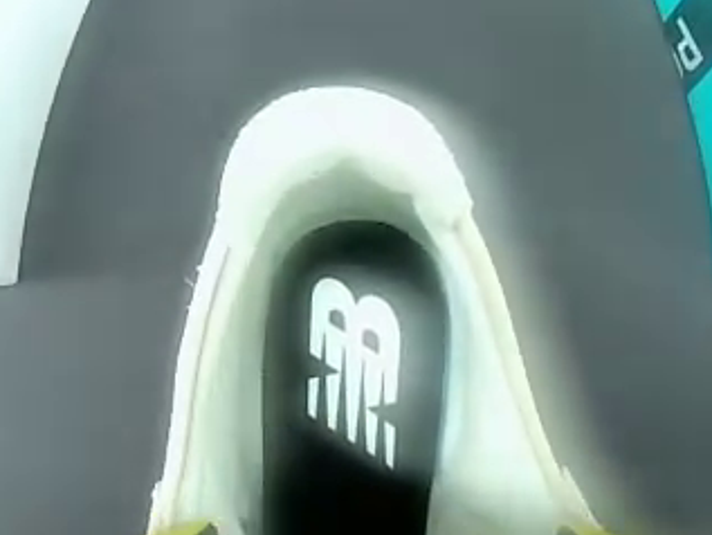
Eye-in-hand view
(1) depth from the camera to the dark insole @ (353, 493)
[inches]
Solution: 5.6 inches.
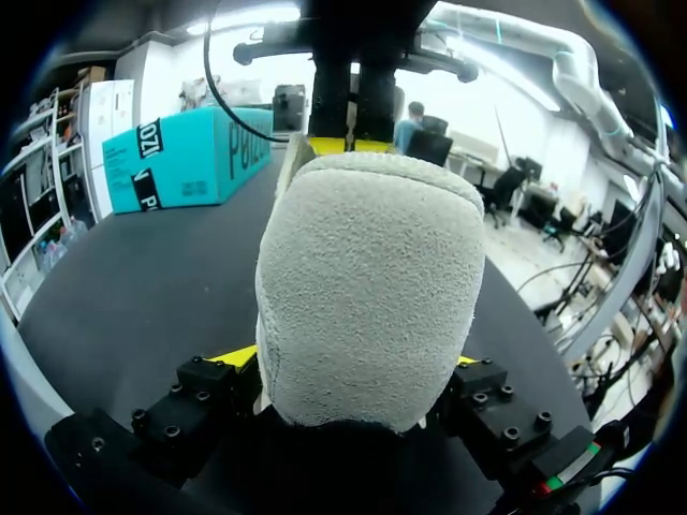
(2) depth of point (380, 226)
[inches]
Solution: 2.1 inches.
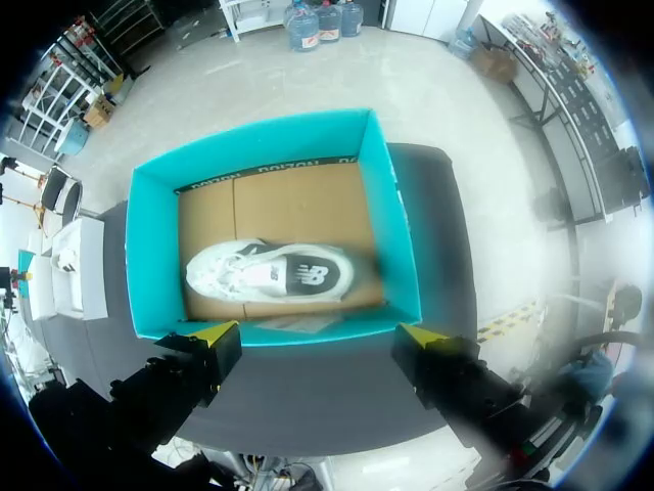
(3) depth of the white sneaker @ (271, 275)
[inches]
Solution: 11.6 inches.
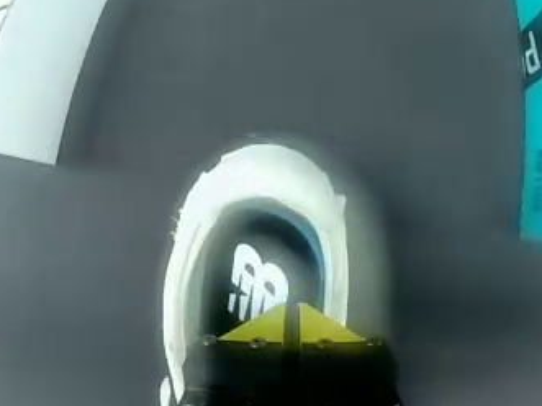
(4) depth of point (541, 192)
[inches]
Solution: 7.7 inches.
